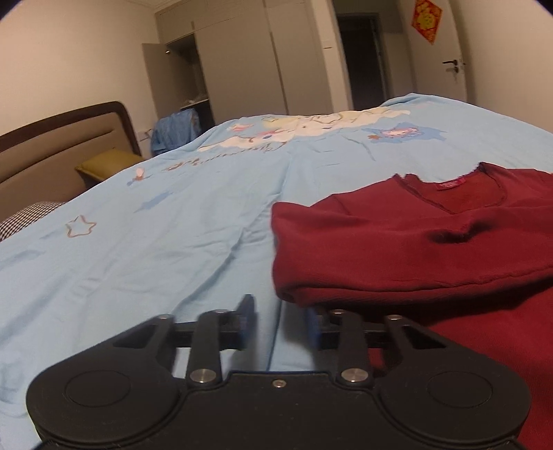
How far off is the surface at (275, 211) from whoever took this picture?
(1) 13.6 cm (2) 7.2 cm (3) 25.6 cm (4) 48.0 cm
Answer: 3
What's the depth to the surface at (376, 413)?
(1) 4.5 cm (2) 7.5 cm
Answer: 1
Depth reading at the surface at (471, 251)?
(1) 9.3 cm (2) 16.9 cm (3) 5.1 cm (4) 31.0 cm
Answer: 2
In this picture, how far from the camera is the surface at (228, 49)?
(1) 137.5 cm (2) 221.8 cm
Answer: 2
What distance separates the surface at (471, 251) from the surface at (412, 257)?
(1) 10.4 cm (2) 16.5 cm (3) 4.2 cm (4) 6.6 cm
Answer: 4
Depth estimate for the surface at (412, 257), please.
(1) 7.6 cm (2) 16.1 cm
Answer: 2
Okay, the surface at (426, 136) versus the surface at (214, 378): which one's closer to the camera?
(1) the surface at (426, 136) (2) the surface at (214, 378)
Answer: 2
